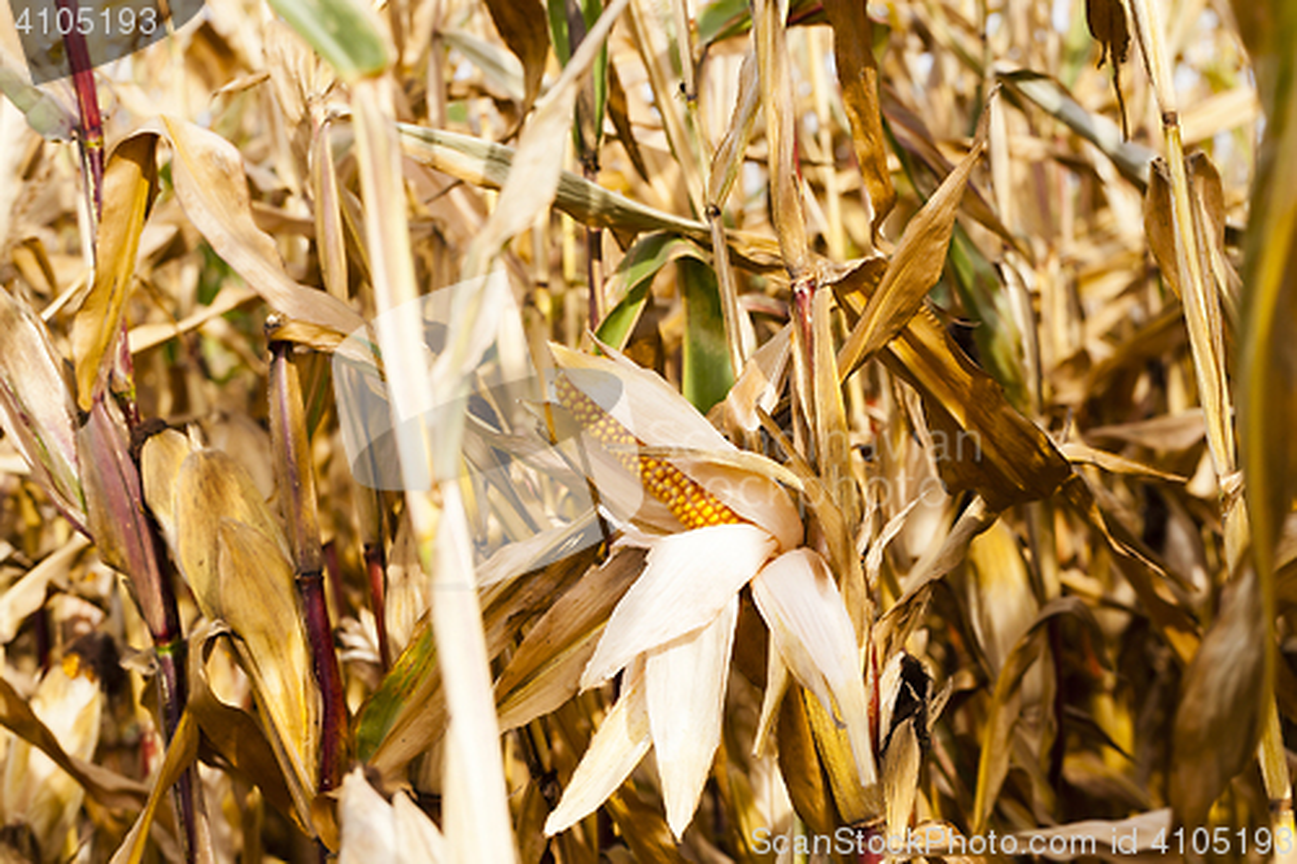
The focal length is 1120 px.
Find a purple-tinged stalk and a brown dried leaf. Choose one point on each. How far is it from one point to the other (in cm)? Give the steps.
Purple-tinged stalk: pixel (120, 460), depth: about 87.9 cm
Brown dried leaf: pixel (115, 260), depth: about 83.3 cm
Gap across the image: about 15.1 cm
Depth gap = 87.9 - 83.3 = 4.6 cm
Distance = sqrt(gap across the image^2 + depth gap^2) = sqrt(15.1^2 + 4.6^2) = 15.8 cm
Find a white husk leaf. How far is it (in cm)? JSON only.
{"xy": [818, 642], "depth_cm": 67.9}
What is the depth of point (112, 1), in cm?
98.0
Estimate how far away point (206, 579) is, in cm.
85.0
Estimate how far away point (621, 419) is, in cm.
72.7
